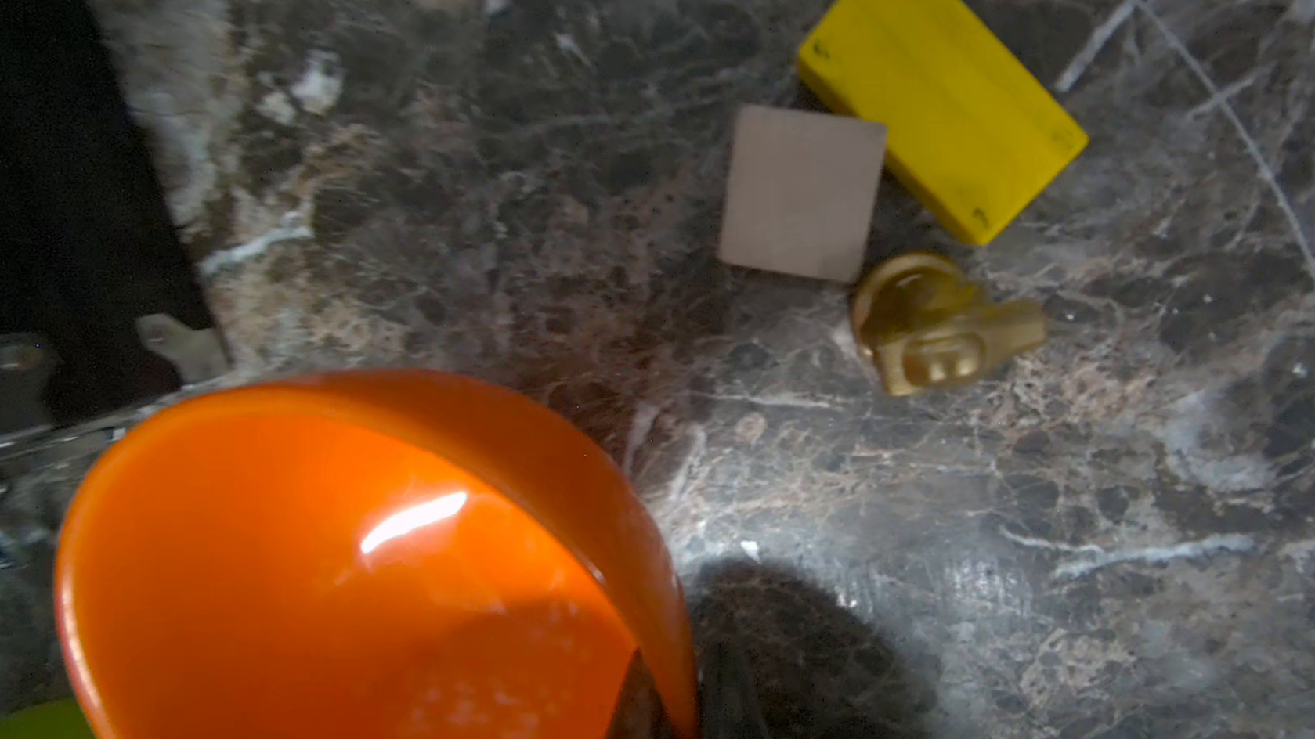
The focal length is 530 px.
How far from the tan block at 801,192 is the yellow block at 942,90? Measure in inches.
1.5
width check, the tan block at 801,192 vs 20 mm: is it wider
yep
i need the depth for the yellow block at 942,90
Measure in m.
0.114
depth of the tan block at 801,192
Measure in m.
0.108
